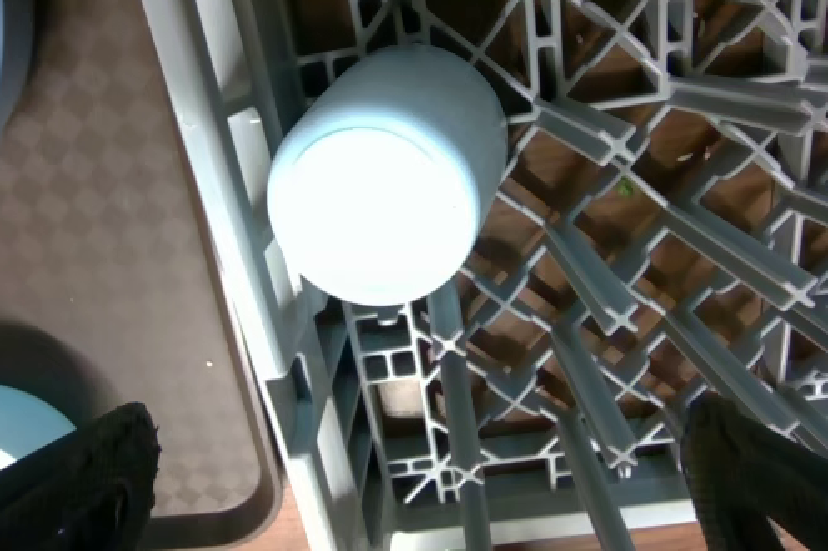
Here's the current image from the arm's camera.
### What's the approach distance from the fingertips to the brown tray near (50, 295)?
156 mm

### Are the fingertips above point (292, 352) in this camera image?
no

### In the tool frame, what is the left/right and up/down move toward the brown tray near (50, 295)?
left 174 mm, then down 58 mm

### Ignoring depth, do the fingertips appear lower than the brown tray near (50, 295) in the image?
yes

